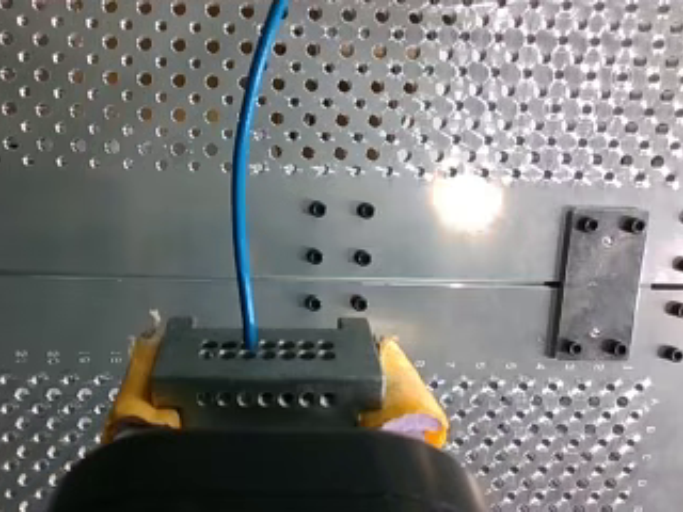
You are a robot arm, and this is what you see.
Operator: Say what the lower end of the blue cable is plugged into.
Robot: the grey block with holes
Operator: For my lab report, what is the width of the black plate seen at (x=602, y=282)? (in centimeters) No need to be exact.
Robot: 5 centimetres
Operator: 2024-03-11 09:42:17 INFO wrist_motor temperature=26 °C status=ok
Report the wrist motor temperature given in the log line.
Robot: 26 °C
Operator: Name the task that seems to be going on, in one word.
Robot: insertion
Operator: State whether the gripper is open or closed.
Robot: closed on a grey block
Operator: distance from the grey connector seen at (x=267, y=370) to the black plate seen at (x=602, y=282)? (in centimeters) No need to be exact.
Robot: 37 centimetres
